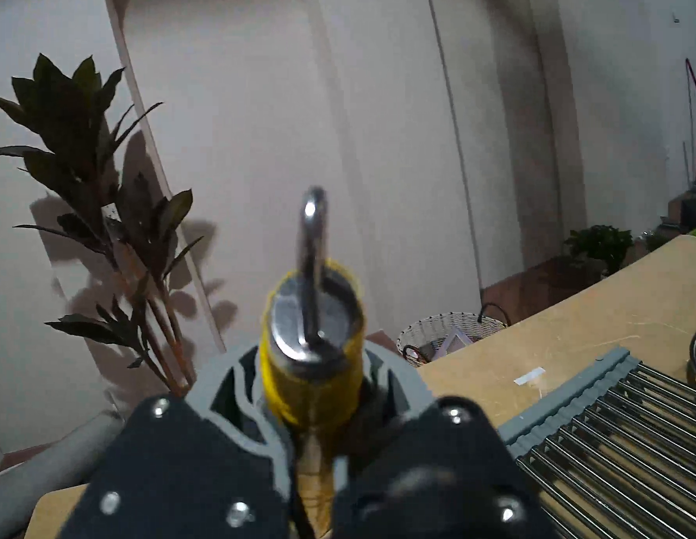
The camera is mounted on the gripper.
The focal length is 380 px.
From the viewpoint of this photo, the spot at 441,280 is 1.9 meters away.
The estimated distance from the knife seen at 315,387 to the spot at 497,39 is 2.3 meters.
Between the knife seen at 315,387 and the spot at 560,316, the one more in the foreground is the knife seen at 315,387.
